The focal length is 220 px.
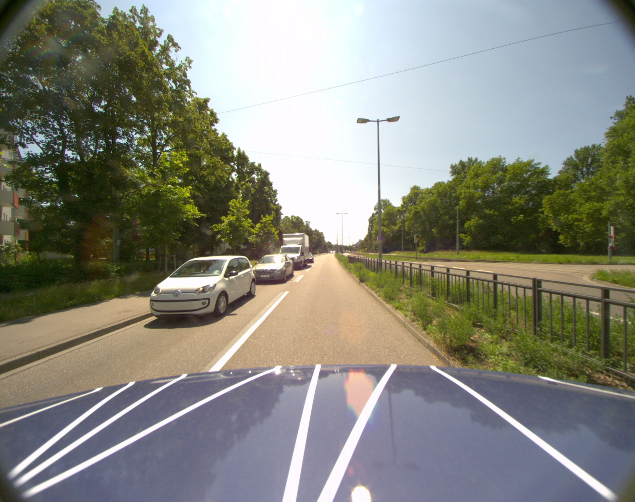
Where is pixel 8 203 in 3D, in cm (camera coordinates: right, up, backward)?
(-2687, 430, -1933)

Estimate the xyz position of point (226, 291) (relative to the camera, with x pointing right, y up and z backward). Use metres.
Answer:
(-2.38, -0.97, -5.78)

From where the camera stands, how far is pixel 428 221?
66116 mm

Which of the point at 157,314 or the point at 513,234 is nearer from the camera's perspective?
the point at 157,314

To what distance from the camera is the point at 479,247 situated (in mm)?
53155

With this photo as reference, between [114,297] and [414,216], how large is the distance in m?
71.8

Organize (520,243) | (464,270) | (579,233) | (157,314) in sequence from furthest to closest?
(520,243) → (579,233) → (464,270) → (157,314)

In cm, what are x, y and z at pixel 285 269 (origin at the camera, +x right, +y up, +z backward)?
(-169, -82, -1145)

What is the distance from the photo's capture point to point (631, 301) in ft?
23.6

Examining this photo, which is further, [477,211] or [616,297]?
[477,211]

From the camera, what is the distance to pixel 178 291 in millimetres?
5132

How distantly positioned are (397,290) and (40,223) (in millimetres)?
61920

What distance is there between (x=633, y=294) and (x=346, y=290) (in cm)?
1037

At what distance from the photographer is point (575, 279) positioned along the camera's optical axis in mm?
11365

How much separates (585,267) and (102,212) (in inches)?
1255

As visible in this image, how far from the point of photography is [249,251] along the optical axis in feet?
115

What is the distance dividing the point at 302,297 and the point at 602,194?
5410 cm

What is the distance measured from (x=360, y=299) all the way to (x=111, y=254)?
59.2 feet

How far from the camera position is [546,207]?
124 ft

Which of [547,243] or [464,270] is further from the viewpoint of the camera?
[547,243]

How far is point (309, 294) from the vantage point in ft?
27.9

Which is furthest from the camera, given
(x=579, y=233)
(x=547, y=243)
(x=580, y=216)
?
(x=547, y=243)

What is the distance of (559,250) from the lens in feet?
151
